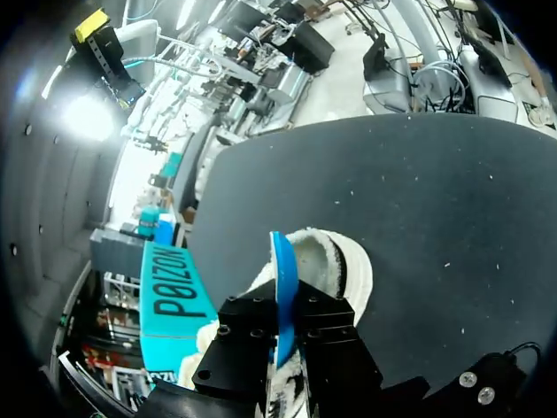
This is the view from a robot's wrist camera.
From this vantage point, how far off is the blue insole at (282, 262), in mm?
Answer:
95 mm.
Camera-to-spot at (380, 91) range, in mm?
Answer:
639 mm.
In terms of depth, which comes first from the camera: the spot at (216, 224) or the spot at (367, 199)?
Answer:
The spot at (367, 199).
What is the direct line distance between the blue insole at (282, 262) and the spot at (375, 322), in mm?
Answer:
102 mm.
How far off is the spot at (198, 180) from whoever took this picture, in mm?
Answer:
1131 mm.
